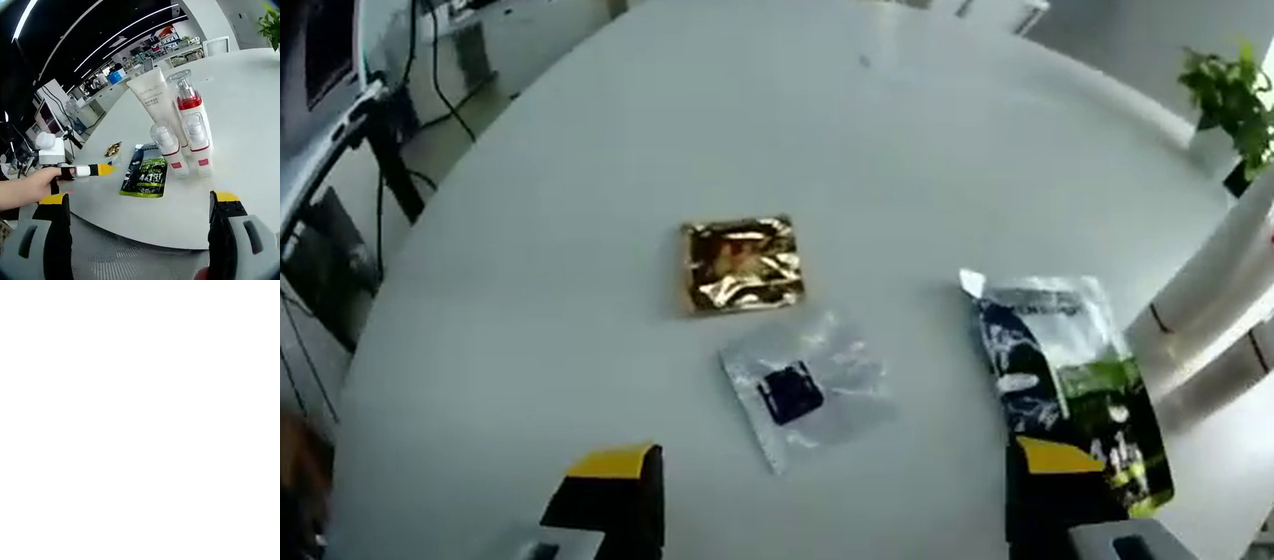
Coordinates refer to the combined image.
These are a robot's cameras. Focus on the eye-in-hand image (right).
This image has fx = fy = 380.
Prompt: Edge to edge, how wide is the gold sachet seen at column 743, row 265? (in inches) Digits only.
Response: 2.3

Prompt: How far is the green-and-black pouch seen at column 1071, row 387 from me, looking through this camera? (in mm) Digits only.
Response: 163

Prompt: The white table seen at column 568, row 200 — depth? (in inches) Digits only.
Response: 8.4

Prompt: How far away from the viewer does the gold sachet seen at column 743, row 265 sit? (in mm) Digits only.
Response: 194

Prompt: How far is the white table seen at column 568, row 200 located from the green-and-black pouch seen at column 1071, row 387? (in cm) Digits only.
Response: 32.3

